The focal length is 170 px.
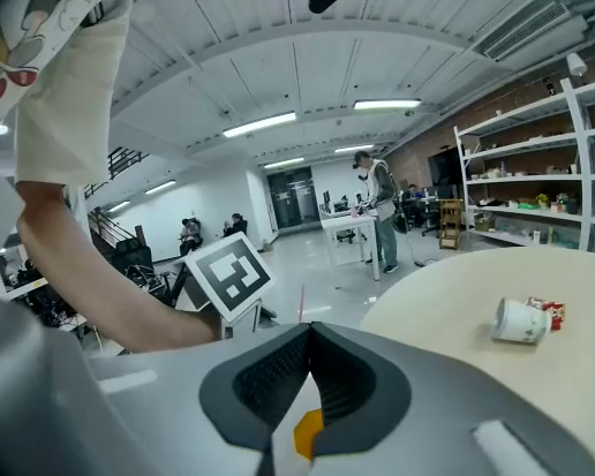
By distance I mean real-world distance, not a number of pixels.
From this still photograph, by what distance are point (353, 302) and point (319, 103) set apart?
3340 mm

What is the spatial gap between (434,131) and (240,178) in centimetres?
538.1

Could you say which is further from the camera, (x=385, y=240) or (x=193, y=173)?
(x=193, y=173)

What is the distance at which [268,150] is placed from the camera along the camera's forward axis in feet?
15.76

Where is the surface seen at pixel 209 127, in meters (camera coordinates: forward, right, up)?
(3.021, -1.805, 2.208)

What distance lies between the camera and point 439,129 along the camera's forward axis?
320.0 centimetres

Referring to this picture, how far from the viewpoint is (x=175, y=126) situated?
2601 mm

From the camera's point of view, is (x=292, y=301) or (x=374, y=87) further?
(x=374, y=87)

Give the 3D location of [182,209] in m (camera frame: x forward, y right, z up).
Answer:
(4.747, -3.421, 0.850)

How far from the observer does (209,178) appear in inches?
181.43

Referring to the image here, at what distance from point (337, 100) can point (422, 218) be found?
325.2cm

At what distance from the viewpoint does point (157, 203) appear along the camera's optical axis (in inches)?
189.52

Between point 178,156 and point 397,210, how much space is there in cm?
477.0

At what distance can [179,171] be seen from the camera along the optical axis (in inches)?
182.05

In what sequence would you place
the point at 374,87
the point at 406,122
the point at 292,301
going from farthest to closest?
1. the point at 406,122
2. the point at 374,87
3. the point at 292,301

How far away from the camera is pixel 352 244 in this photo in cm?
372.7

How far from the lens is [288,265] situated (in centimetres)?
297.9

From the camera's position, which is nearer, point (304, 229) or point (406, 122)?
point (406, 122)

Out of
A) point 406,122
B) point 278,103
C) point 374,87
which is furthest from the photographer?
point 406,122

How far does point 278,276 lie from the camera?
8.486 feet

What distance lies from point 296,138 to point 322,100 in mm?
1720

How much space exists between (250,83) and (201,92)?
735 millimetres

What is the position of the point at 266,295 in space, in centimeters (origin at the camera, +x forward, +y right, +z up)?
(205.0, -37.4, -69.3)
